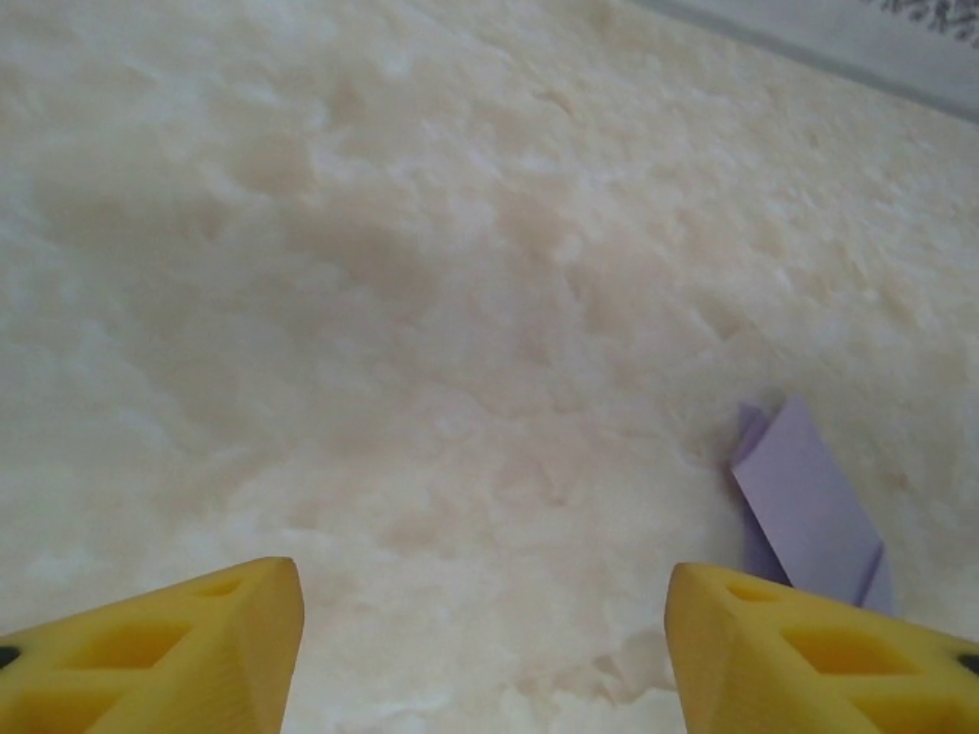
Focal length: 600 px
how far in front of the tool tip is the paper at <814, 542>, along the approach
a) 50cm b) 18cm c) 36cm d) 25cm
b)
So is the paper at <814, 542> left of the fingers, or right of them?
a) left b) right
b)
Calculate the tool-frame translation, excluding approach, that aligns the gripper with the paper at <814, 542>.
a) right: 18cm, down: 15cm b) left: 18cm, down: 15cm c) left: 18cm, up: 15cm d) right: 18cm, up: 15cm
a)
